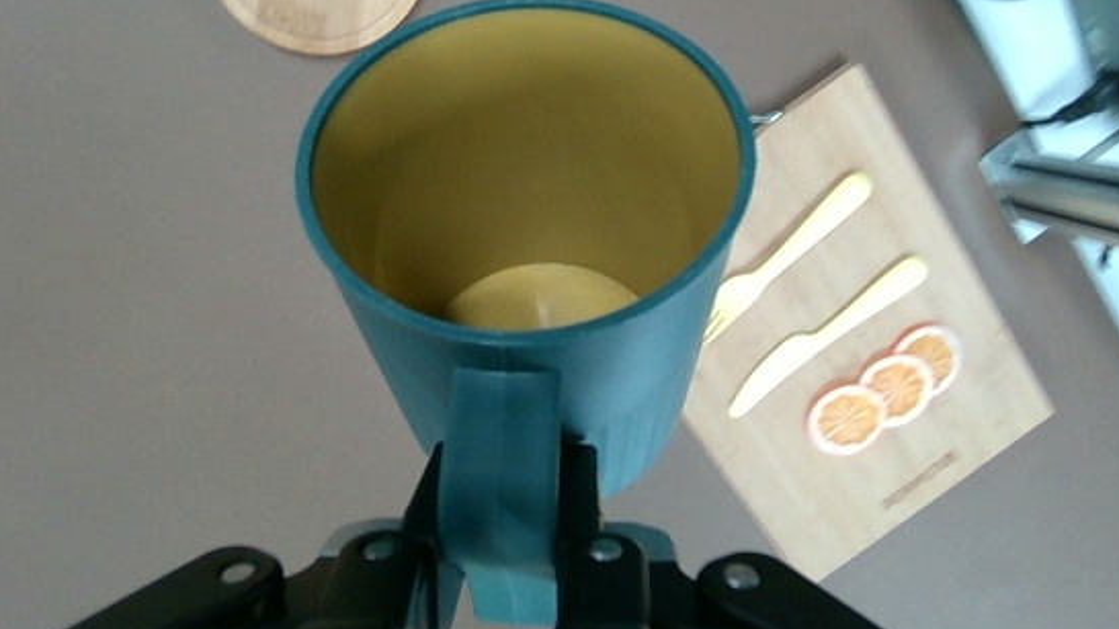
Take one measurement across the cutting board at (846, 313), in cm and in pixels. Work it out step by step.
Real size ≈ 23.9 cm
Opposite edges: (686, 423), (955, 239)
Size in pixels = √((955 − 686)² + (423 − 239)²) = 326 px
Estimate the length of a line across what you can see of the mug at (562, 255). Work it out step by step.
Real size ≈ 11.2 cm
Opposite edges: (457, 8), (651, 464)
Size in pixels = √((651 − 457)² + (464 − 8)²) = 496 px
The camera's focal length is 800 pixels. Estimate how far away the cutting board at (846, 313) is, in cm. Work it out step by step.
Depth = focal length × real size / size in pixels = 800 × 23.9 / 326 = 58.7 cm
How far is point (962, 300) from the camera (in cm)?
58.9
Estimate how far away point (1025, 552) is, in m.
0.661
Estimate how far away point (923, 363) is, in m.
0.587
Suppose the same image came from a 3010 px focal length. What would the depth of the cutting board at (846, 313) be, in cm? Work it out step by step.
Depth = focal length × real size / size in pixels = 3010 × 23.9 / 326 = 220.7 cm
